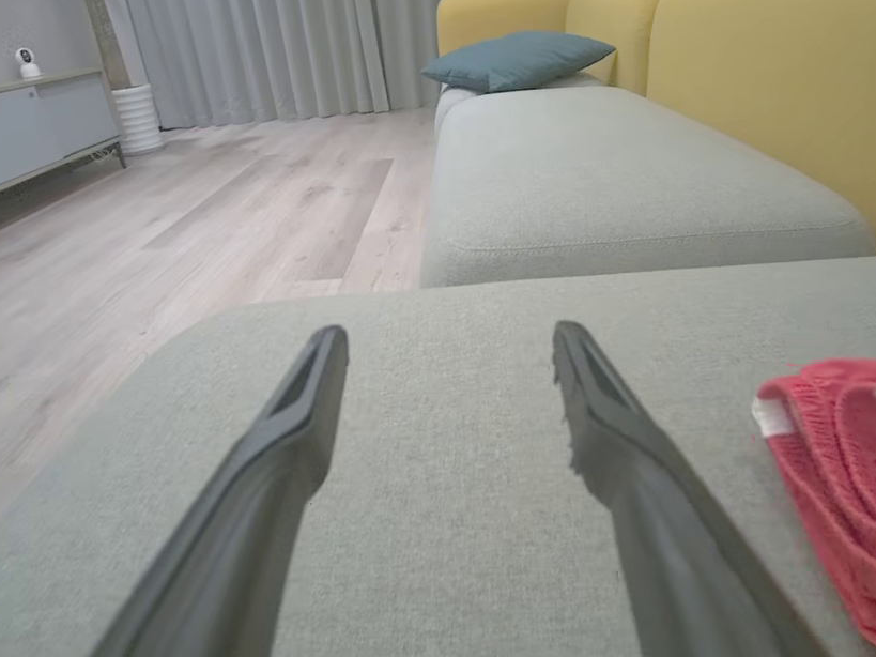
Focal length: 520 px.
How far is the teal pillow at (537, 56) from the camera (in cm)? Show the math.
Actual size ≈ 52.5 cm
Opposite edges: (443, 82), (598, 40)
Size in pixels = √((598 - 443)² + (82 - 40)²) = 161 px
Depth = focal length · actual size / size in pixels = 520 · 52.5 / 161 = 169.6 cm
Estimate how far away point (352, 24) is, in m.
3.427
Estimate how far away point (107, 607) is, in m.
0.229
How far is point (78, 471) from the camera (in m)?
0.321
